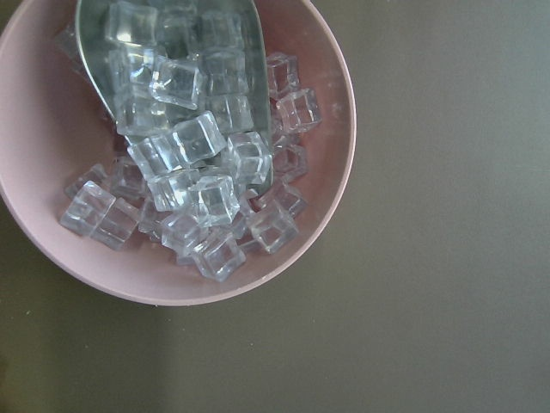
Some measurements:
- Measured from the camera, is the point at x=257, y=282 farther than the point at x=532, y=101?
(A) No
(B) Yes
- (A) No
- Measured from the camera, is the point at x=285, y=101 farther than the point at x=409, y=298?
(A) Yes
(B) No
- (B) No
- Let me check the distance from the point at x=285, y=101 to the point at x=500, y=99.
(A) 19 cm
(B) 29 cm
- (A) 19 cm
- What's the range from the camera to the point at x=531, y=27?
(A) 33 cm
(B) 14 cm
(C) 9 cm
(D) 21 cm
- (A) 33 cm
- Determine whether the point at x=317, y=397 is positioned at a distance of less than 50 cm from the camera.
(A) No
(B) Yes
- (B) Yes
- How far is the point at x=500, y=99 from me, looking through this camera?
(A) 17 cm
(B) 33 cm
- (B) 33 cm
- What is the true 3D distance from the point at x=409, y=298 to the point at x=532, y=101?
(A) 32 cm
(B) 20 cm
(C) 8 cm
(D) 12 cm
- (B) 20 cm
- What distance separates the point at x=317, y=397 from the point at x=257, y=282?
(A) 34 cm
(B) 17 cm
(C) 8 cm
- (B) 17 cm
